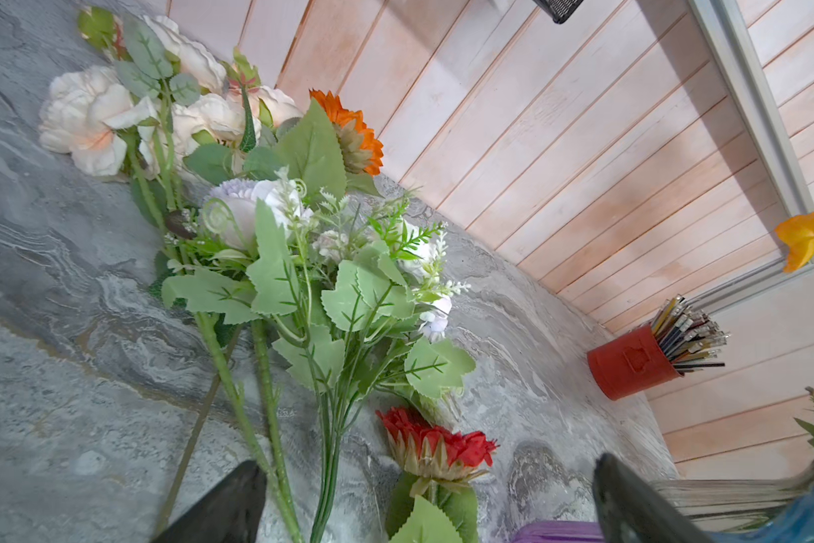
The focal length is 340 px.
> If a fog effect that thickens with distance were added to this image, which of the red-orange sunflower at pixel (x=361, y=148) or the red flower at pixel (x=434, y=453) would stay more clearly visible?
the red flower
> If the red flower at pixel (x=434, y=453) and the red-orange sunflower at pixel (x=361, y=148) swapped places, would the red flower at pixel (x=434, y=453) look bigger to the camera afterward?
no
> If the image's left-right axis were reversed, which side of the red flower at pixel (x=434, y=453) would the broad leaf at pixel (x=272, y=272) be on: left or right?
right
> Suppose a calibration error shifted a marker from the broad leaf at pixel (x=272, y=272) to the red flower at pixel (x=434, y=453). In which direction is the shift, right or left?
right
